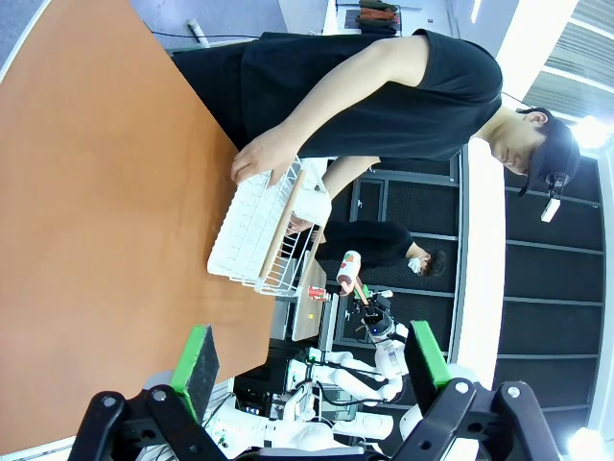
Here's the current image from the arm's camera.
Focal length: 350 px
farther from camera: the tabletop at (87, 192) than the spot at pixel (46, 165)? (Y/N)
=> Y
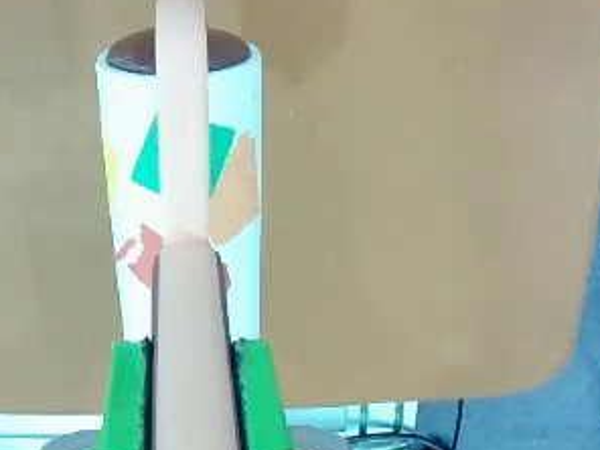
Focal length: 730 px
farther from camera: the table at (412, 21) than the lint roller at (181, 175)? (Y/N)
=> Y
